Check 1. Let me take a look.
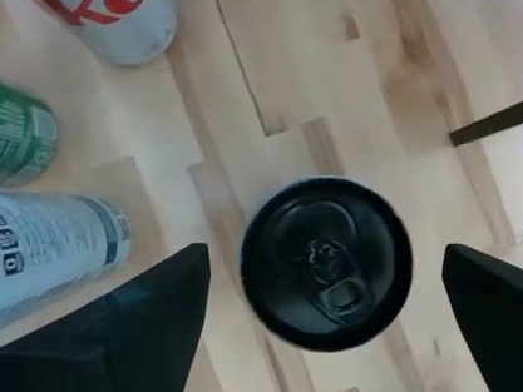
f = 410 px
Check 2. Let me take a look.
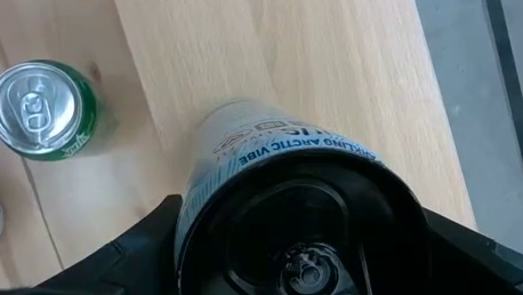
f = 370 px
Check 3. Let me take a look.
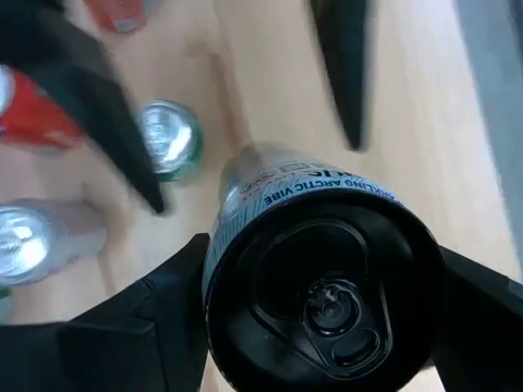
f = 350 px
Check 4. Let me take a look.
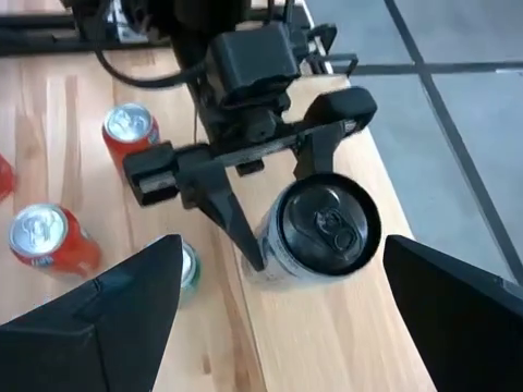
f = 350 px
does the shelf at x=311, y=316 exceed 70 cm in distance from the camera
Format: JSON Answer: {"estimate": false}
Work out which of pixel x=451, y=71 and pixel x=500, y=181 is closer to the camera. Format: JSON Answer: {"estimate": "pixel x=500, y=181"}
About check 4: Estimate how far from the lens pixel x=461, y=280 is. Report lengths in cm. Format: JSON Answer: {"estimate_cm": 7.5}
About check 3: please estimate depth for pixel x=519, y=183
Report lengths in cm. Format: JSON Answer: {"estimate_cm": 137.0}
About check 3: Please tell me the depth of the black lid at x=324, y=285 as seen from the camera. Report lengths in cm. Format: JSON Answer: {"estimate_cm": 7.6}
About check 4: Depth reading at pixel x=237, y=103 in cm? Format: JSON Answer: {"estimate_cm": 22.6}
